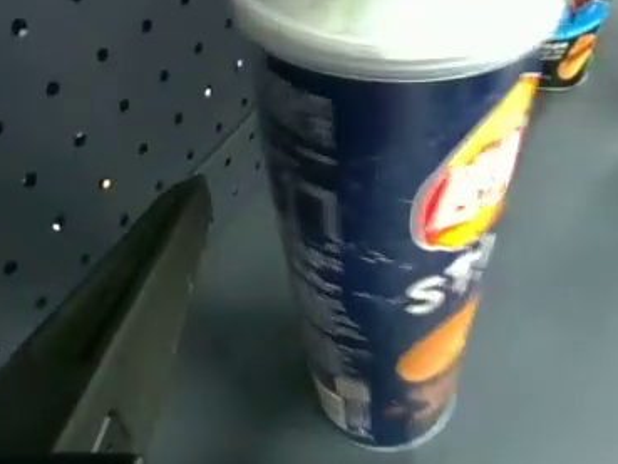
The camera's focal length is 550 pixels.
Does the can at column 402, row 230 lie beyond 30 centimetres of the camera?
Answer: no
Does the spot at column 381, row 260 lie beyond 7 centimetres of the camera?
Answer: yes
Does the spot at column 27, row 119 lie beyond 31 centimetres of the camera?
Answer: no
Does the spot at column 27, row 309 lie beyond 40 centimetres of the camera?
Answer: no
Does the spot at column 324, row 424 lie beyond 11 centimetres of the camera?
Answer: yes
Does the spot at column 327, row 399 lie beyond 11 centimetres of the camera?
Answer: yes
